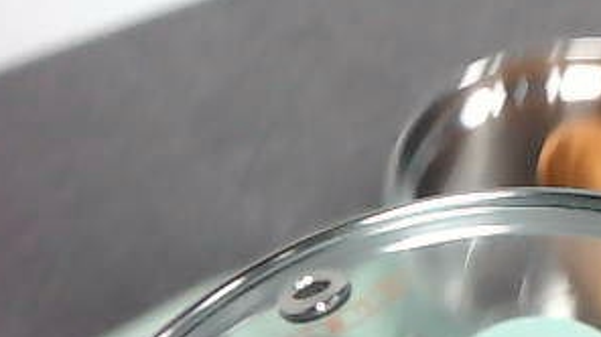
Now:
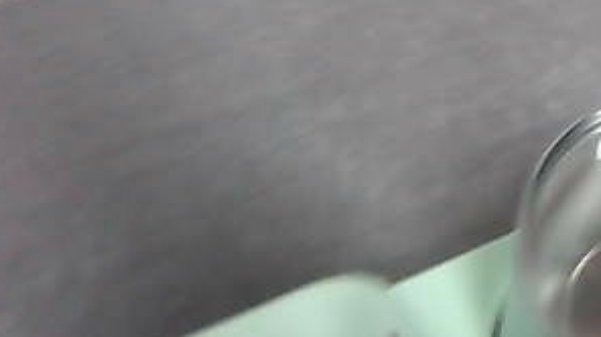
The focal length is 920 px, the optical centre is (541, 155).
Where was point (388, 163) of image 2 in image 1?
[298, 195]
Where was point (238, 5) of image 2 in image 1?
[141, 77]
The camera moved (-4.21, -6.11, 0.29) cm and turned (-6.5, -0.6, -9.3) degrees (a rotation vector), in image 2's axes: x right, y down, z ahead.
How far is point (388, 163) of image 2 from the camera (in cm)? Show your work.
In image 1: (298, 195)
Lens distortion: small
Without the rotation = (298, 195) rotated by (6.5, 0.6, 9.3) degrees = (313, 52)
Shift in y = 52 - 163 = -111 px
Pixels from centre = 52 - 155 = -103 px
Depth = (focal length * move down - pixels from centre * move ahead) / shift = (920 * (-6.11) - (-103) * 0.29) / (-111) = (-5621.2 - (-29.87)) / (-111) = -5591.33 / (-111) = 50.4 cm
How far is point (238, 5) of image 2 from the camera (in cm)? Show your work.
In image 1: (141, 77)
Lens distortion: small
Without the rotation = (141, 77) rotated by (6.5, 0.6, 9.3) degrees = (171, -93)
Shift in y = -93 - 5 = -98 px
Pixels from centre = -93 - 155 = -248 px
Depth = (focal length * move down - pixels from centre * move ahead) / shift = (920 * (-6.11) - (-248) * 0.29) / (-98) = (-5621.2 - (-71.92)) / (-98) = -5549.28 / (-98) = 56.6 cm
